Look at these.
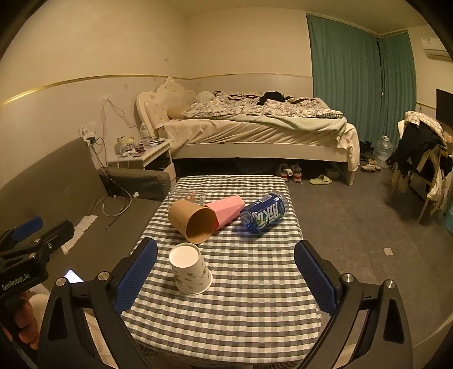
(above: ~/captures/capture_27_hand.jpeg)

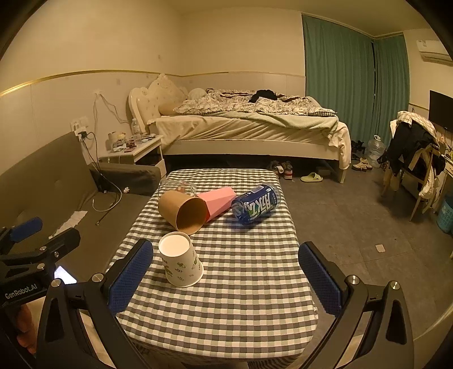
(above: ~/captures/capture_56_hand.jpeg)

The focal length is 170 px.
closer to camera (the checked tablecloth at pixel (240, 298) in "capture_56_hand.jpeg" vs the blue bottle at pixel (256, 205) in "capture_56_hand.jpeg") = the checked tablecloth
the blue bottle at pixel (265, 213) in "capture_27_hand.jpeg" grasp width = 6 cm
